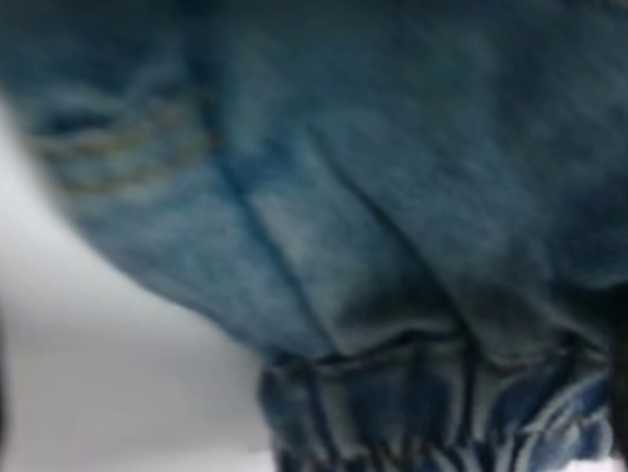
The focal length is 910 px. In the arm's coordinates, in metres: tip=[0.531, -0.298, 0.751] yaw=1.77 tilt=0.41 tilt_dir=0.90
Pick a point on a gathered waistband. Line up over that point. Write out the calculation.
Gathered waistband: at (422, 412)
Going straight down, the gripper lands at: (295, 339)
Error right in the image ≈ 0.018 m
Error up in the image ≈ -0.016 m
Image right, in the arm's axes = (cos(yaw), sin(yaw)) = (cos(1.77), sin(1.77)) = (-0.198, 0.980)
Image up, in the arm's axes = (-sin(yaw), cos(yaw)) = (-0.980, -0.198)
Move = error right * image right + error up * image up = 0.018 * (-0.198, 0.980) + (-0.016) * (-0.980, -0.198) = (0.012, 0.021) m
Goal = tip + move = (0.531, -0.298) + (0.012, 0.021) = (0.543, -0.277) m
Distance to move = sqrt(0.012^2 + 0.021^2) = 0.024 m
Lined up already (within 0.02 m)? 0.024 >= 0.02, so no
